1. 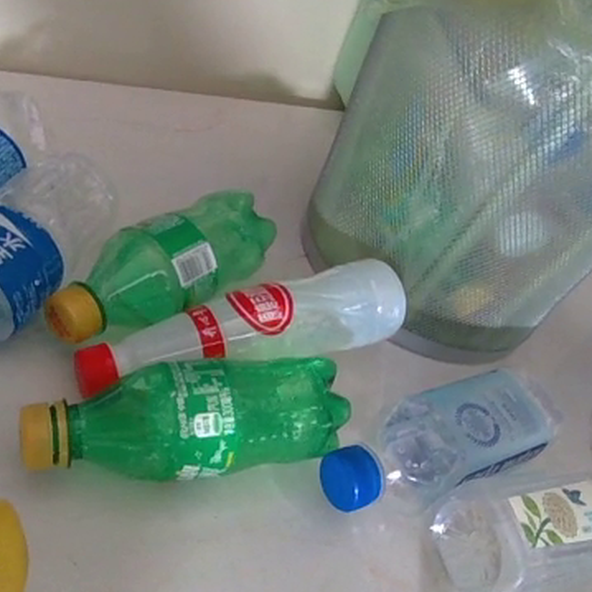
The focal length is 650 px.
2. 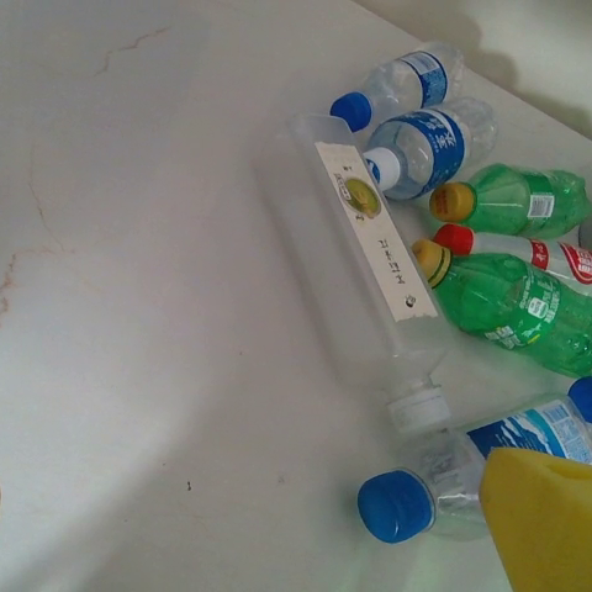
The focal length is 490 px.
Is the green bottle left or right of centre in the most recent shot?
right
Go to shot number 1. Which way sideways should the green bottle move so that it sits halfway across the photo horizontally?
right
